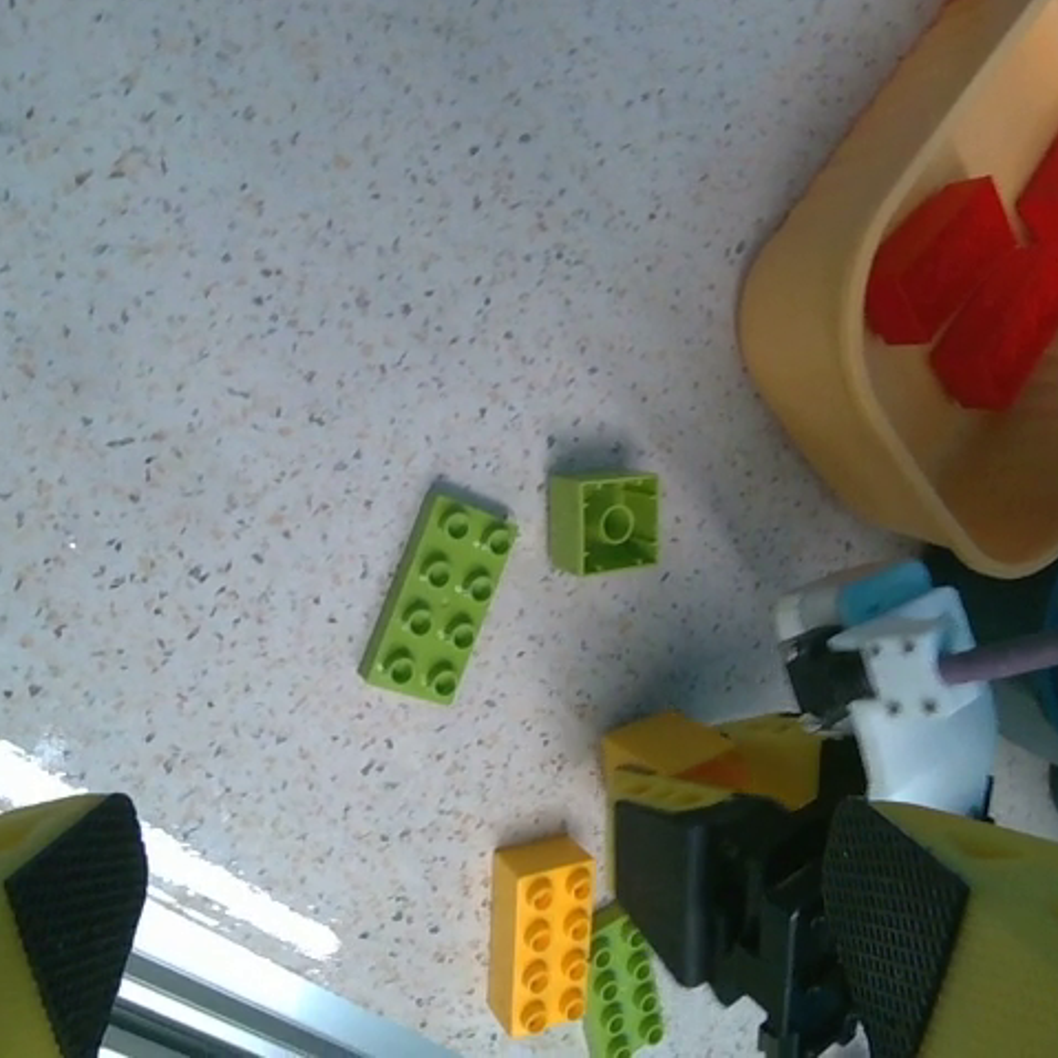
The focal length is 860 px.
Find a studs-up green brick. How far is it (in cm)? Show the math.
Position in the image: (460, 544)
Opposite edges: (402, 693), (474, 508)
Span in pixels = √((474 - 402)² + (693 - 508)²) = 199 px
Actual span ≈ 6.3 cm
Depth = focal length · actual span / span in pixels = 860 · 6.3 / 199 = 27.2 cm
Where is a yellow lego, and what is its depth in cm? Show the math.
Position in the image: (544, 880)
Opposite edges: (491, 934), (588, 938)
Span in pixels = √((588 - 491)² + (938 - 934)²) = 97 px
Actual span ≈ 3.5 cm
Depth = focal length · actual span / span in pixels = 860 · 3.5 / 97 = 31.0 cm
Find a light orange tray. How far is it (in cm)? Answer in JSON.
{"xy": [999, 489], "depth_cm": 35.7}
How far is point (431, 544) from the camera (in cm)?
26.9
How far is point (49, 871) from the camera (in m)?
0.075
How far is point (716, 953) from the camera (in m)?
0.249
